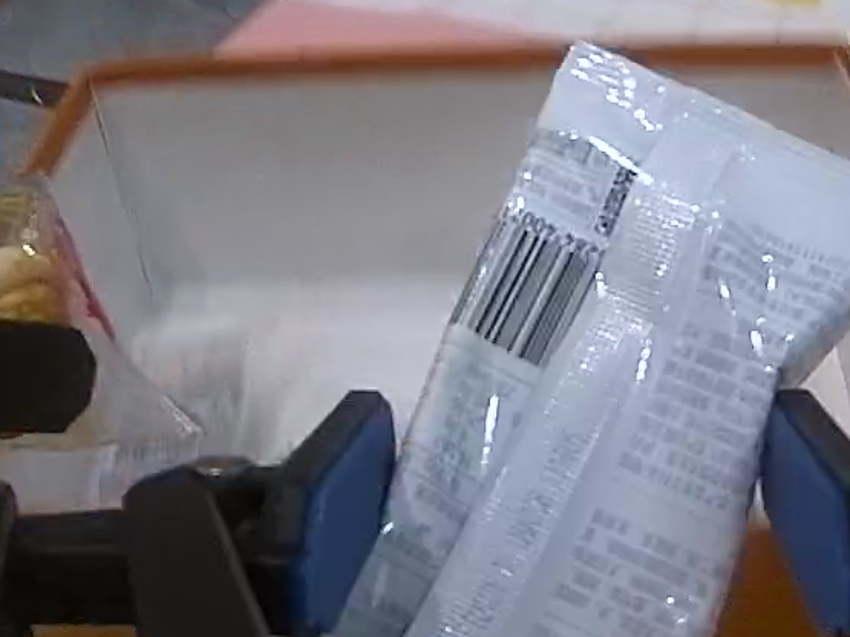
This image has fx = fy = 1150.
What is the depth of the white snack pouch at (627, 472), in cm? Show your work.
Actual span ≈ 4.4 cm
Opposite edges: (431, 378), (741, 527)
Span in the image = √((741 - 431)² + (527 - 378)²) = 344 px
Depth = focal length · actual span / span in the image = 1150 · 4.4 / 344 = 14.7 cm
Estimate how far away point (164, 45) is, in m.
1.46
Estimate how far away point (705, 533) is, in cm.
13.5
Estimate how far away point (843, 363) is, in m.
0.44
